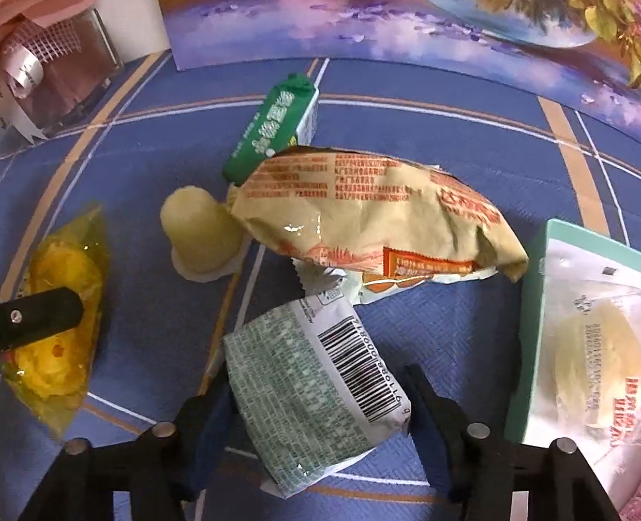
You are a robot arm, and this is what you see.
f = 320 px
1. Looking at this photo, what's the depth of the green barcode packet at (312,395)?
~0.093m
2. Tell me how far into the scene pixel (386,391) sits, measured from the camera.
~0.090m
3. how far away is pixel (412,239) from the camera in this shot
~0.095m
4. Now find how far the green barcode packet at (312,395) is from pixel (362,189).
~0.066m
5. What is the true 3D distance from pixel (497,91) to pixel (412,239)?
~0.214m
6. How much more distant than pixel (197,379) is pixel (540,158)?
~0.042m
